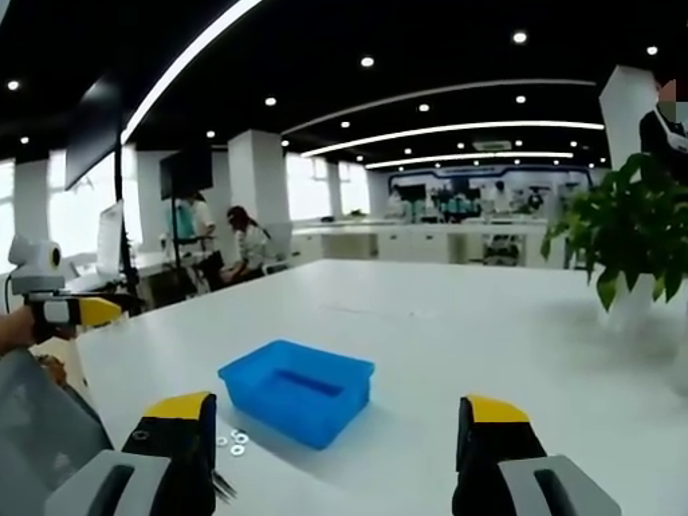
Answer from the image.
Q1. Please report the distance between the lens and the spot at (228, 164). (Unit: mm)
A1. 4480 mm

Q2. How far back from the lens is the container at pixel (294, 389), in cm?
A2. 35.4 cm

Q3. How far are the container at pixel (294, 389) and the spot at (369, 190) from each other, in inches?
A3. 204.9 in

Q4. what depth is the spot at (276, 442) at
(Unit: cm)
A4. 25.5 cm

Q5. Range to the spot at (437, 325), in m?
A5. 0.539 m

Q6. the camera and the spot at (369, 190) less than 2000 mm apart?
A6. nope

